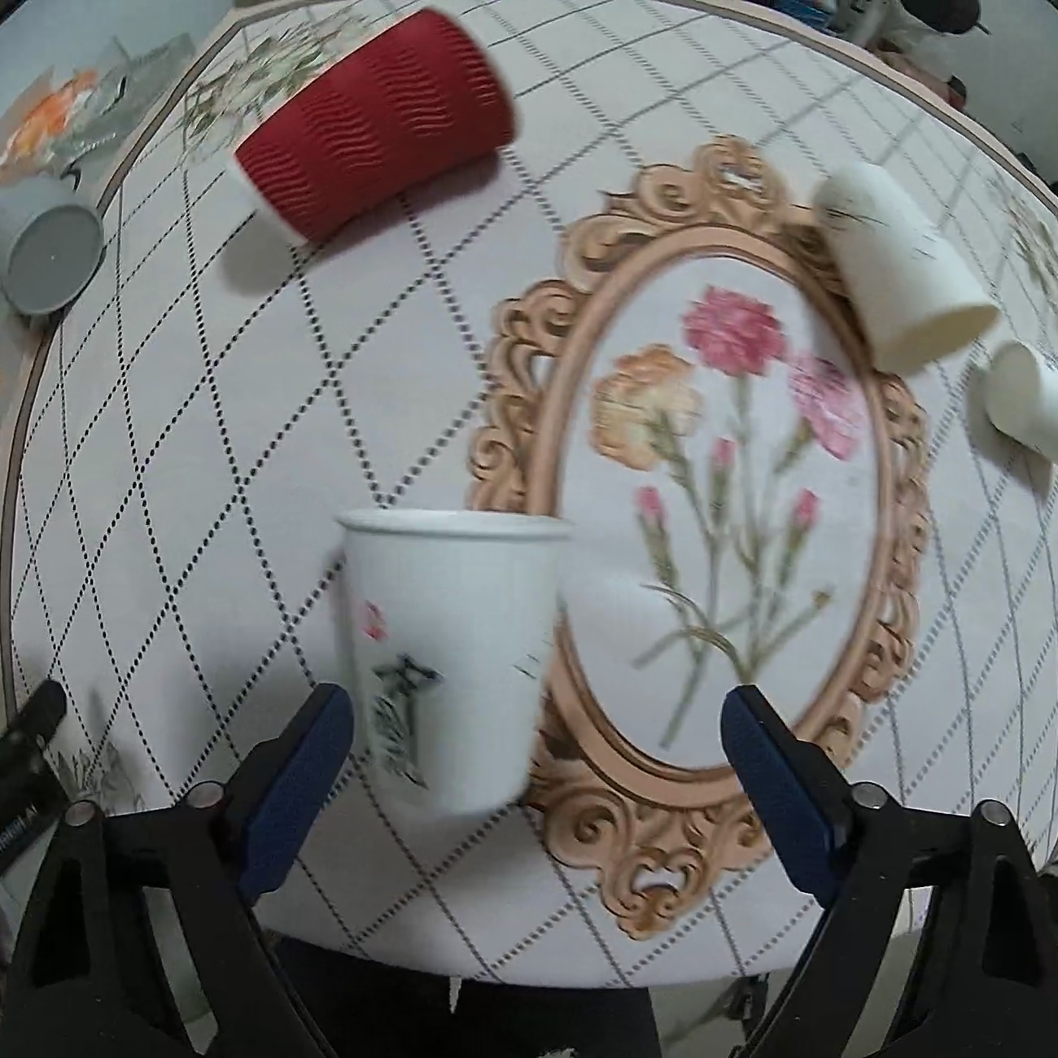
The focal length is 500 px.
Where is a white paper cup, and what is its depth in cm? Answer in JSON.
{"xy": [451, 592], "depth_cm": 12.4}
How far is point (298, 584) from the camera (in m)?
0.189
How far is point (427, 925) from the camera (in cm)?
18.8
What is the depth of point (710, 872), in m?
0.189
